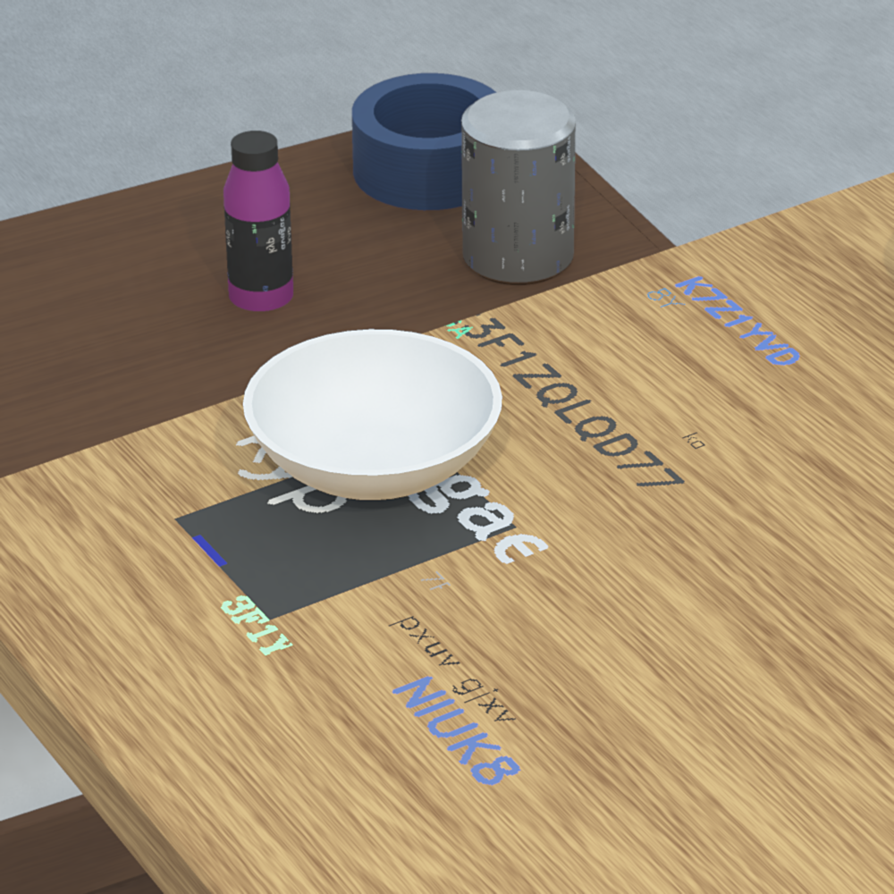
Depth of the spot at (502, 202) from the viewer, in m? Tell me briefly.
It's roughly 2.29 metres from the lens.
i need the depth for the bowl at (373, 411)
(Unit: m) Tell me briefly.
I'd estimate 1.27 metres.
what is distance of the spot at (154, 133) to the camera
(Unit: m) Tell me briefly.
Roughly 3.34 metres.
